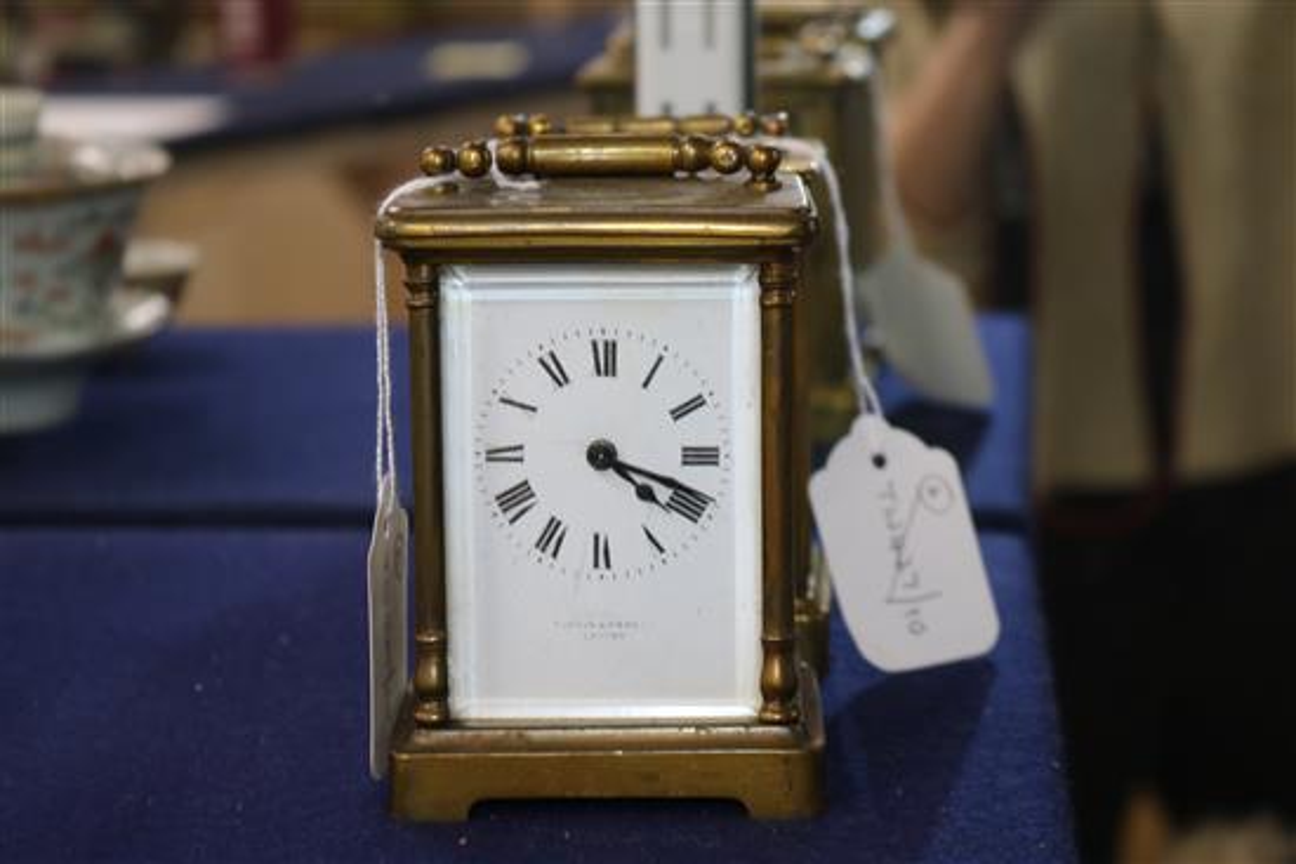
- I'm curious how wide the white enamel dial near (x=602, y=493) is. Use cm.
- 6.1 cm
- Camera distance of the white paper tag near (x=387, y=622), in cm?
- 71.2 cm
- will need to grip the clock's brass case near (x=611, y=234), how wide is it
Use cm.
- 7.3 cm
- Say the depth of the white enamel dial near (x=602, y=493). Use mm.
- 695 mm
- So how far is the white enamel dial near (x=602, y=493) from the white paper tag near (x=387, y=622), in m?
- 0.053 m
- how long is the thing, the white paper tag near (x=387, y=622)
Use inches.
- 2.4 in
